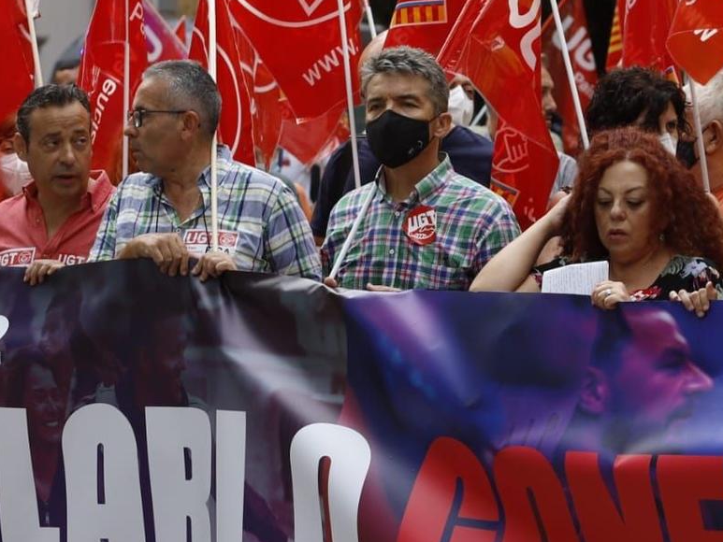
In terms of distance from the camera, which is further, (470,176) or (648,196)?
(470,176)

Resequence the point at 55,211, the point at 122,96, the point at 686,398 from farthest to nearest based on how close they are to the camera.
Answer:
1. the point at 122,96
2. the point at 55,211
3. the point at 686,398

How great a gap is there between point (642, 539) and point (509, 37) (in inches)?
121

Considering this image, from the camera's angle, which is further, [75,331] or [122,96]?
[122,96]

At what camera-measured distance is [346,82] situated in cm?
981

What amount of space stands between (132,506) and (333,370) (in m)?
0.73

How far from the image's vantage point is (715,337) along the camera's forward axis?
617cm

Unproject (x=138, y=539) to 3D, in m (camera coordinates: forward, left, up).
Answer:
(7.02, 0.59, -0.72)

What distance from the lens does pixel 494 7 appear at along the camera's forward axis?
883cm

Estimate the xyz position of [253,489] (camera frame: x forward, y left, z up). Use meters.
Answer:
(6.83, 0.28, -0.57)

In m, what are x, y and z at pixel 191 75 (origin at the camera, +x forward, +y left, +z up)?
(7.30, 0.47, 0.54)

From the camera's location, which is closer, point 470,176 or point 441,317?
point 441,317

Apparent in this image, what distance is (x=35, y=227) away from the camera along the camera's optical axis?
7955 millimetres

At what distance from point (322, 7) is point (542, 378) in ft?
12.3

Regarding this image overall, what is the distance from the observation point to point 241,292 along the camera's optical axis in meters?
6.88

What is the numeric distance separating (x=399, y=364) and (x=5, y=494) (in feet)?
4.30

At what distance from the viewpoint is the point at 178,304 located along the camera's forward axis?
699 cm

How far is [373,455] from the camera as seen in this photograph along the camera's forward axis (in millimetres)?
6622

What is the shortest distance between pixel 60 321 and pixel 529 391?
1.46 meters

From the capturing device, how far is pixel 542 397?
252 inches

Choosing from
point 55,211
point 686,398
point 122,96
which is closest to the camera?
point 686,398

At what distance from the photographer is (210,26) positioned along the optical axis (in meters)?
9.54

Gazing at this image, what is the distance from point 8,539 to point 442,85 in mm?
1733
